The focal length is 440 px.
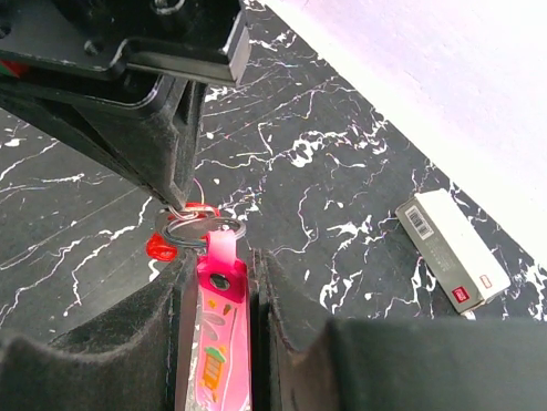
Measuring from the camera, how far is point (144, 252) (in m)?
0.280

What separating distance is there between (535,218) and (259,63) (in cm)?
38.8

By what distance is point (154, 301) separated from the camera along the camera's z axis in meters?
0.099

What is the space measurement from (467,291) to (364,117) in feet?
0.763

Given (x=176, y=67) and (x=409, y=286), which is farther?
(x=409, y=286)

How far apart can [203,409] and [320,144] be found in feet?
0.938

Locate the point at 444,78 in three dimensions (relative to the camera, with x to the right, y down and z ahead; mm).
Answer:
(205, -153, 535)

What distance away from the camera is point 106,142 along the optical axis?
0.352 feet

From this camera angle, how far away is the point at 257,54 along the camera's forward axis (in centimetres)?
48.6

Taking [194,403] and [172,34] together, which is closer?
[172,34]

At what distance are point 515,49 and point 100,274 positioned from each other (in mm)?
484

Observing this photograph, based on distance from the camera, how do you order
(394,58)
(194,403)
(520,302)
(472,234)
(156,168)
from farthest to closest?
(394,58), (520,302), (472,234), (194,403), (156,168)

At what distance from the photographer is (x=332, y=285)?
0.349m

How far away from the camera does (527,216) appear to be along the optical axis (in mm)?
557

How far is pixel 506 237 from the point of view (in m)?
0.540

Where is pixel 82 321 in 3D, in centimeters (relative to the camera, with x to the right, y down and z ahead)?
(-3.6, 2.2, 8.0)

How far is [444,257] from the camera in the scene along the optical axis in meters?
0.412

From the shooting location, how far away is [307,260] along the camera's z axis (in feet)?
1.148

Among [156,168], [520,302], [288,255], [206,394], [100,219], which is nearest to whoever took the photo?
[156,168]

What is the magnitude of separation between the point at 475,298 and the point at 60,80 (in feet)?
1.300

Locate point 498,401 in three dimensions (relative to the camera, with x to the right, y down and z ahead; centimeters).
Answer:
(1.6, 1.4, 3.1)

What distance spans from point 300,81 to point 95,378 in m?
0.475

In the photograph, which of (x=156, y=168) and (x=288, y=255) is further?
(x=288, y=255)
